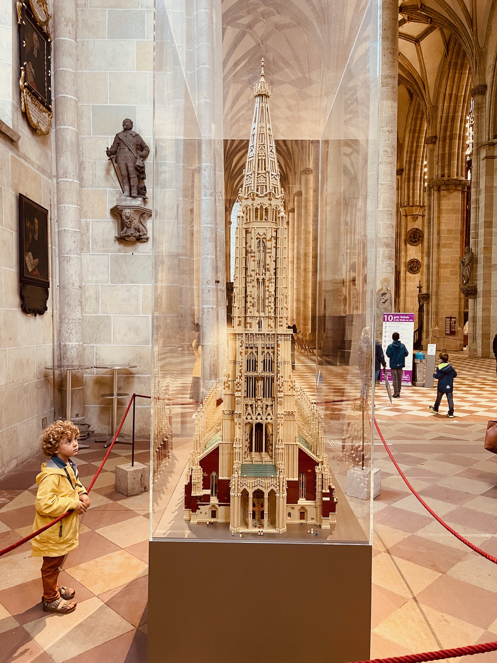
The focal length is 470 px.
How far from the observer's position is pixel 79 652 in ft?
9.55

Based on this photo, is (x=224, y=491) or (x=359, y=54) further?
(x=359, y=54)

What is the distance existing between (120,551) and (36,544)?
117 cm

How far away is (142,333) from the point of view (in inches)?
311

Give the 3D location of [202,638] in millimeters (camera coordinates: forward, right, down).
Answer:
(2600, -254, 1715)

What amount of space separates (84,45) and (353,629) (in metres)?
8.76

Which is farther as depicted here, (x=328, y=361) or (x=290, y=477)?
(x=328, y=361)

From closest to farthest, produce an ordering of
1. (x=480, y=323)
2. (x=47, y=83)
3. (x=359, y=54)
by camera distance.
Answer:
(x=359, y=54), (x=47, y=83), (x=480, y=323)

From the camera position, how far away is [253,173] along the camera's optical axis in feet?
8.96

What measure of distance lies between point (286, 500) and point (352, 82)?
2975 mm

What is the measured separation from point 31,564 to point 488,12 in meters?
27.6

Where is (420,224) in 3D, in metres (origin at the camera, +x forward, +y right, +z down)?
(37.53, 13.84, -8.61)

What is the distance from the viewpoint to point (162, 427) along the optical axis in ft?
9.90

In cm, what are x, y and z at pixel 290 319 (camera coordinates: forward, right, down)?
(289, 26, -8)

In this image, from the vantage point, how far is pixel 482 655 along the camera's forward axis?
2977mm

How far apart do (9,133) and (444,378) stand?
29.1 ft

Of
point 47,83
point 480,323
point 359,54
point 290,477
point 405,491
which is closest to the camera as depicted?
point 290,477

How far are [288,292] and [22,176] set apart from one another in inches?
212

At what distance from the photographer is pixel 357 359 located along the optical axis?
10.4ft

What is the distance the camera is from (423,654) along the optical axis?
6.32 ft

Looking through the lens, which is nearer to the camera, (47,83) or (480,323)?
(47,83)

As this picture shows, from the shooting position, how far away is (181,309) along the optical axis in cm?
324

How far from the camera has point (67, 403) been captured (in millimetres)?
7359
